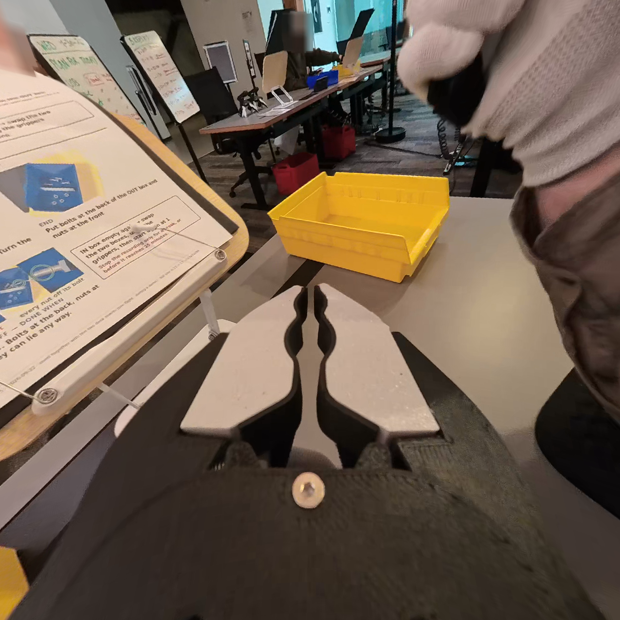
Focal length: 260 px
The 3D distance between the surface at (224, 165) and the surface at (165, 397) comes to 4735 mm.
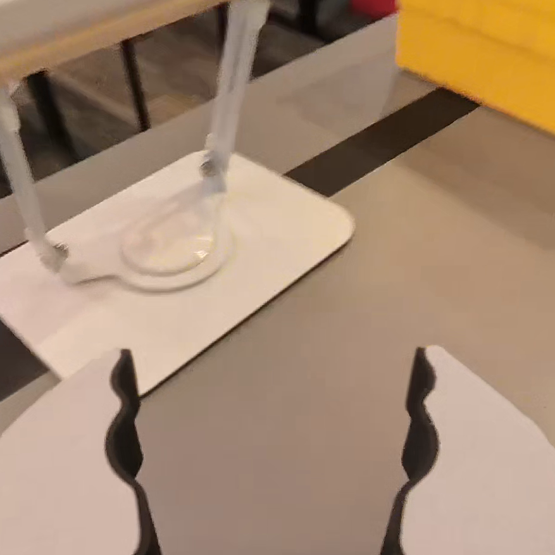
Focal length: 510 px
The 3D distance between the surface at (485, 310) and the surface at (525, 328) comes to 25 mm.
